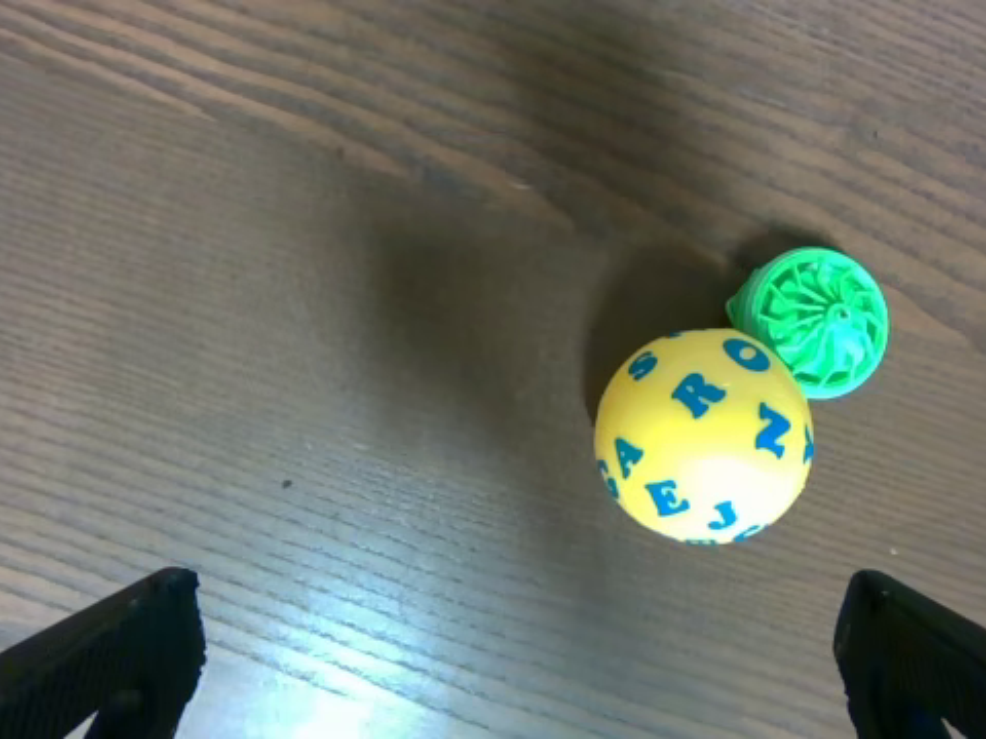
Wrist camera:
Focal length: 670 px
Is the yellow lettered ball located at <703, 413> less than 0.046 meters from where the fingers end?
no
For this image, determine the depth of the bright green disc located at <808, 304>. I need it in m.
The distance between the lens and the bright green disc located at <808, 304> is 0.219 meters.
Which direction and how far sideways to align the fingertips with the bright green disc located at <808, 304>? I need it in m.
In the left-right direction, the bright green disc located at <808, 304> is displaced from the claw by 0.099 meters right.
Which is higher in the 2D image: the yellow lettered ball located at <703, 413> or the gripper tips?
In the 2D image, the yellow lettered ball located at <703, 413> appears higher than the gripper tips.
